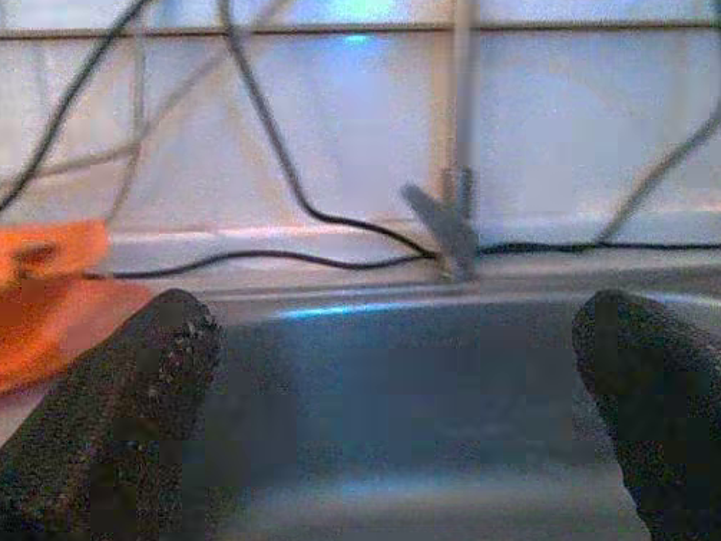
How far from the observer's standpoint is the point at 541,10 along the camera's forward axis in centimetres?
46.0

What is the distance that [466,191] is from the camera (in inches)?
18.16

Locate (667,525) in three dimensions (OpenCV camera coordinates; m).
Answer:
(0.040, 0.034, 0.076)

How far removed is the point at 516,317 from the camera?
451 mm

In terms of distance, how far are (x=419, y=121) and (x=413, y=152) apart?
27 millimetres

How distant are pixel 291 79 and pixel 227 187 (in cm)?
10.5

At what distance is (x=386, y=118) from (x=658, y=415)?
439 millimetres

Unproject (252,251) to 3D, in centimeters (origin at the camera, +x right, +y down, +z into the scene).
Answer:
(-9.4, -1.6, 50.3)

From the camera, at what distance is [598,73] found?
500 millimetres

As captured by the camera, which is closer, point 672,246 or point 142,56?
point 142,56

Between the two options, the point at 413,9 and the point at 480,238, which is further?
the point at 480,238

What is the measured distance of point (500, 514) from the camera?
0.464 meters

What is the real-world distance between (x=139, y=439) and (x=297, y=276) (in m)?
0.416

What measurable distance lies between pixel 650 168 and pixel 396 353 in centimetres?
29.6

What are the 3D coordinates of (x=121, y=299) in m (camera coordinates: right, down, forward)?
(-0.163, 0.020, 0.388)

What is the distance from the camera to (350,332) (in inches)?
17.34

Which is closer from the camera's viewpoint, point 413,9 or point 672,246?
point 413,9

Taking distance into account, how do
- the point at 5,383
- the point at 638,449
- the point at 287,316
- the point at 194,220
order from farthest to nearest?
1. the point at 194,220
2. the point at 287,316
3. the point at 5,383
4. the point at 638,449

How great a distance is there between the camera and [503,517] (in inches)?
18.19

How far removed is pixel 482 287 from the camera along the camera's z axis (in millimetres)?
461

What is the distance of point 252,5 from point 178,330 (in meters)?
0.406

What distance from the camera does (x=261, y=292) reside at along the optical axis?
45.8 centimetres

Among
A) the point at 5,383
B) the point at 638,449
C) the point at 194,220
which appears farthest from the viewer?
the point at 194,220
